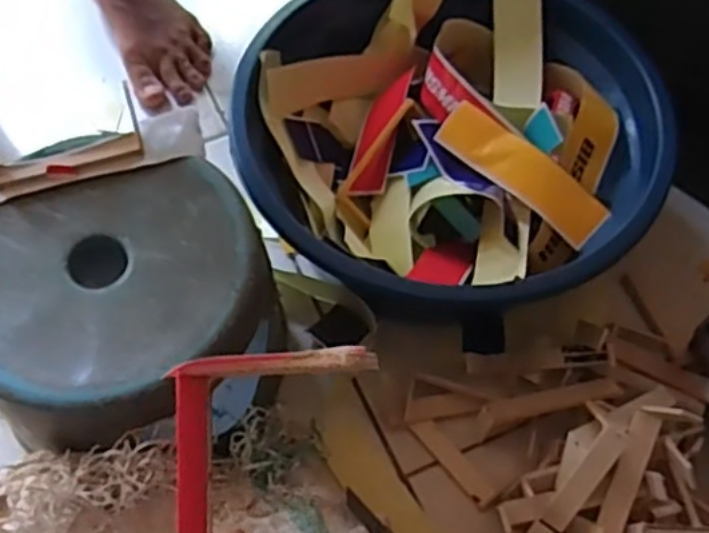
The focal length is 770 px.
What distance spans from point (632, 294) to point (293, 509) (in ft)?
1.221

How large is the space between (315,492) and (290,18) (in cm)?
40.9

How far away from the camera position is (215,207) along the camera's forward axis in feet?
1.849

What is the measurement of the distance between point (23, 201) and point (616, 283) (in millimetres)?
514

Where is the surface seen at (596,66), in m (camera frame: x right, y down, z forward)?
(0.207, -0.170, 0.692)

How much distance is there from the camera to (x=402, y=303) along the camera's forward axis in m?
0.691

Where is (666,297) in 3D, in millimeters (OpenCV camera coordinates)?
(286, 30, 724)

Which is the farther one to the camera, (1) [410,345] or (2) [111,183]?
(1) [410,345]

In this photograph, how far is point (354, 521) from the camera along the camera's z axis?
568 millimetres

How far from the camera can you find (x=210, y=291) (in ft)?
1.731

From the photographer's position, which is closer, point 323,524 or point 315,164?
point 323,524

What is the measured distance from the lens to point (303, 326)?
702mm

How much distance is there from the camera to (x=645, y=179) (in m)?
0.633

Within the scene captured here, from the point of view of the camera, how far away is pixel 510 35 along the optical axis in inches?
28.77

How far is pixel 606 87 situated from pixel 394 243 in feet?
0.733

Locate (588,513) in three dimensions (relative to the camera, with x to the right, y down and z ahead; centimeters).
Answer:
(17.7, 18.8, 58.1)

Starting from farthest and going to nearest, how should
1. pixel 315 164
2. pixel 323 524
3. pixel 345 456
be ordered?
pixel 315 164
pixel 345 456
pixel 323 524

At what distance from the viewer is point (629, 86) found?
664mm

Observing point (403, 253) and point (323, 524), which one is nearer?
point (323, 524)

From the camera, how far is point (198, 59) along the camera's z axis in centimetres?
83.8

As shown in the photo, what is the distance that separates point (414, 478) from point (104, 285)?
0.297 metres

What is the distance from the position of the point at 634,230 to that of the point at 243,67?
34.2cm

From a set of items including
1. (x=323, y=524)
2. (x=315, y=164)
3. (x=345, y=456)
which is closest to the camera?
(x=323, y=524)
